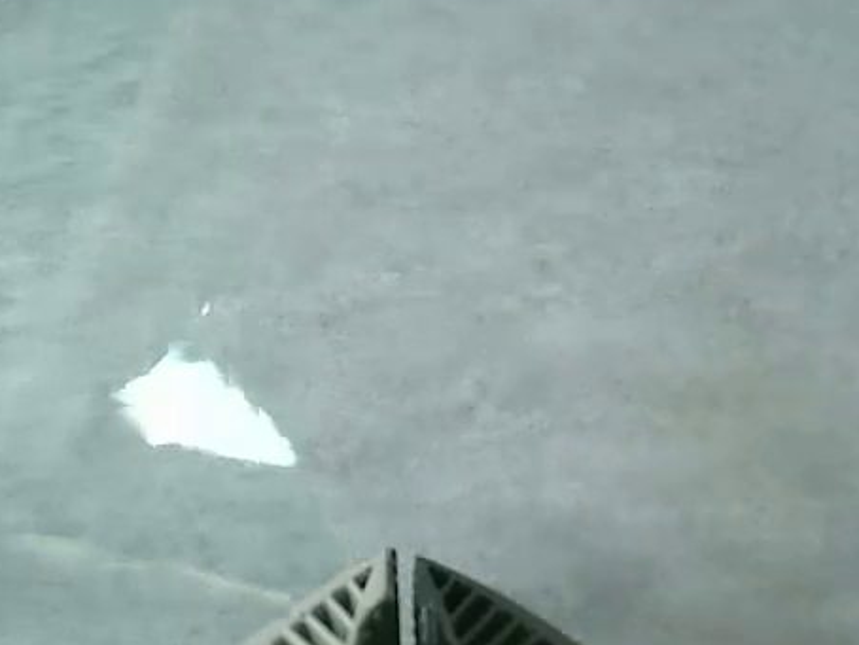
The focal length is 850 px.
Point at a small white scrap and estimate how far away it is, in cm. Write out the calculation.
Position in the image: (203, 411)
Edges: (186, 447), (241, 388)
Size in pixels = √((241 − 186)² + (447 − 388)²) = 81 px
Actual size ≈ 2.0 cm
Depth = focal length × actual size / size in pixels = 850 × 2.0 / 81 = 21.0 cm
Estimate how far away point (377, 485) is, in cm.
19.9
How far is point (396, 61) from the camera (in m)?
0.254
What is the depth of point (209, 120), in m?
0.249
